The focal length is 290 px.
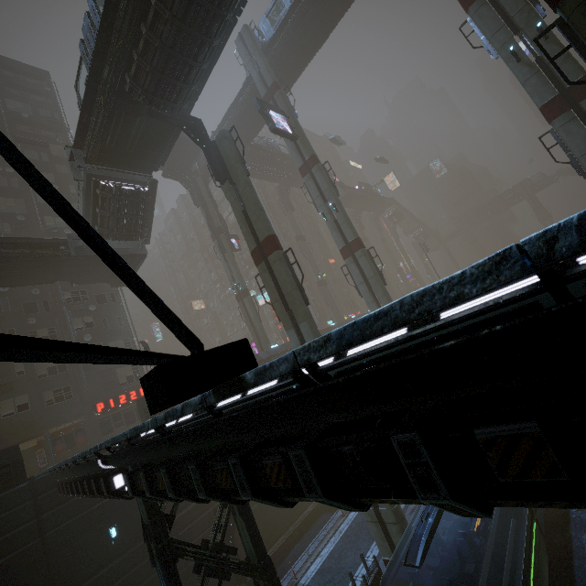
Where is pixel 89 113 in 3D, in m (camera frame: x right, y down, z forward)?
(-12.04, -10.63, 17.31)

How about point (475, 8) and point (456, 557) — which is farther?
point (475, 8)

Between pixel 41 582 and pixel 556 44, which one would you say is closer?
pixel 41 582

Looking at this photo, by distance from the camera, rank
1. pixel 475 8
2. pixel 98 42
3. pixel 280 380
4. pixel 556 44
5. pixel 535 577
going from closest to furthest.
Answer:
pixel 280 380 < pixel 535 577 < pixel 98 42 < pixel 556 44 < pixel 475 8

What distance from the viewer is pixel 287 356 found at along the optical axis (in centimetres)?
186

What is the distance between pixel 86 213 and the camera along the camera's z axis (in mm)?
21750

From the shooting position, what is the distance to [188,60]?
49.1 ft

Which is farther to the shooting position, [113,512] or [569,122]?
[113,512]

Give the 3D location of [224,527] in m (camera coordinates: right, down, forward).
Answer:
(-2.13, 7.33, 9.15)

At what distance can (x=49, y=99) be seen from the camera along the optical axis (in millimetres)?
40469

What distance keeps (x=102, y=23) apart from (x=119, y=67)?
1682 mm

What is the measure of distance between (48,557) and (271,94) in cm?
3777

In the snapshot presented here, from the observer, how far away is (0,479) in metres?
15.4

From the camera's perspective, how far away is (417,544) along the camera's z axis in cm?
954

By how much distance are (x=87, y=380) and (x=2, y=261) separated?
12.7 metres

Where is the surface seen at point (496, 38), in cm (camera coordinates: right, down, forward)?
(1217, -1518, 1750)

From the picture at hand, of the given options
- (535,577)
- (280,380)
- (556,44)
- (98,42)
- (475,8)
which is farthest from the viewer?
(475,8)

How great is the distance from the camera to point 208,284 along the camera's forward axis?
75375 millimetres

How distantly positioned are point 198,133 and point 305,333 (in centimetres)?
1439

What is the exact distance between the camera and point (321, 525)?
22.2 metres

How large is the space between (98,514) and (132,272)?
2192 cm

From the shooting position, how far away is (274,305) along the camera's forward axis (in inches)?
698

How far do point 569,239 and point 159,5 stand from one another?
18.5 metres
